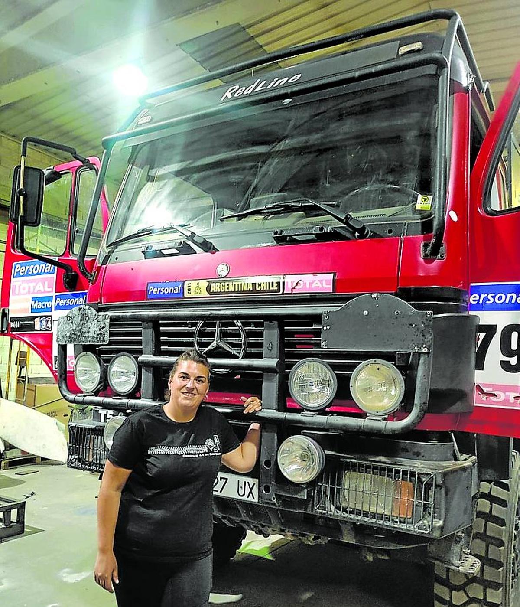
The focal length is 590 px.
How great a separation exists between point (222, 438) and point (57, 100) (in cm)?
618

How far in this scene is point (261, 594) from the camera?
12.2ft

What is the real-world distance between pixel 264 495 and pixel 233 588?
1663mm

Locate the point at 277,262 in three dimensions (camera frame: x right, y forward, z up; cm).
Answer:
(8, 276, 19)

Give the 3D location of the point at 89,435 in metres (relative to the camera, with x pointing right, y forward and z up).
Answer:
(-0.91, 3.14, -0.70)

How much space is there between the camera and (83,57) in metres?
5.86

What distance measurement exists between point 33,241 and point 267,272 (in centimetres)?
426

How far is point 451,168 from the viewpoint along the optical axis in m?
2.62

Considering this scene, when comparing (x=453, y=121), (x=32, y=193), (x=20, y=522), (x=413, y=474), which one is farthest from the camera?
(x=20, y=522)

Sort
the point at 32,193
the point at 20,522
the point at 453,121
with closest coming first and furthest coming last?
the point at 453,121 → the point at 32,193 → the point at 20,522

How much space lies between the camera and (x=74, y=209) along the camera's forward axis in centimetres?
401

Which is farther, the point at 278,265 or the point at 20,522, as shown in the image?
the point at 20,522

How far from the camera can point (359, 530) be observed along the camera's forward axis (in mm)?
2396

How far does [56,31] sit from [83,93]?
5.03 ft

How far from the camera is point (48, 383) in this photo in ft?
26.3

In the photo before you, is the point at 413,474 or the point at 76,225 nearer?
the point at 413,474

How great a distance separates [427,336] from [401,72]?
4.40 ft

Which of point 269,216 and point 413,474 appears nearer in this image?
point 413,474

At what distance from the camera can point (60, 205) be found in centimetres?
513

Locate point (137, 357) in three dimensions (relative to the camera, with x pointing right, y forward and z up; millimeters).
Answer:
(-635, 3062, -280)

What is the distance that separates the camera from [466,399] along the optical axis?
2410 mm

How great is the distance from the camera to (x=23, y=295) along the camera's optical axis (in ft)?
15.9

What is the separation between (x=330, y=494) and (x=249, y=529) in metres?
0.75
